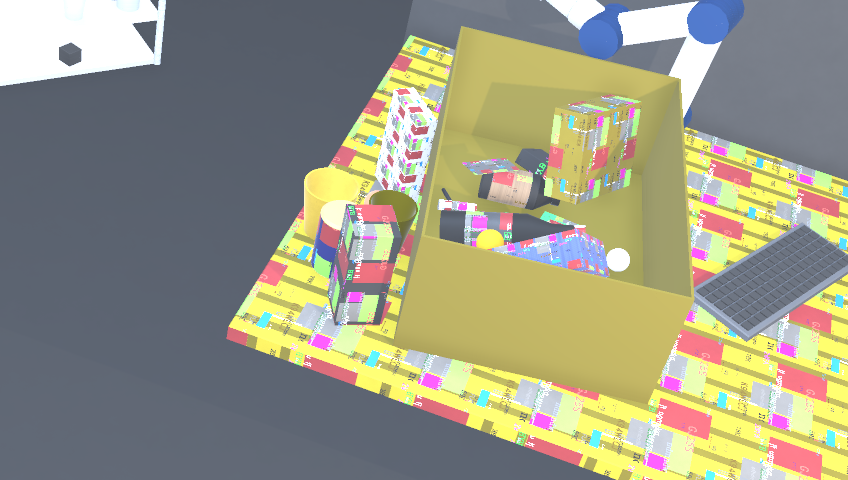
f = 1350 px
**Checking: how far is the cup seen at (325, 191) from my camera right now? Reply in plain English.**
Roughly 2.21 metres from the viewpoint.

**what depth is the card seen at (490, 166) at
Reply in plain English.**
The depth is 2.32 metres.

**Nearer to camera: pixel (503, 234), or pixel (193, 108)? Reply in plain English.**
It looks like pixel (503, 234) is nearer.

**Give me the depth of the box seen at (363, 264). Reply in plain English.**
Around 1.98 metres.

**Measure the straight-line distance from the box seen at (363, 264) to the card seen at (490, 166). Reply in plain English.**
Approximately 0.43 metres.

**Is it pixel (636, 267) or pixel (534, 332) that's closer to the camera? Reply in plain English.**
Pixel (534, 332).

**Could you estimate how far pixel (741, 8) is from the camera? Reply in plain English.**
It's about 2.36 metres away.

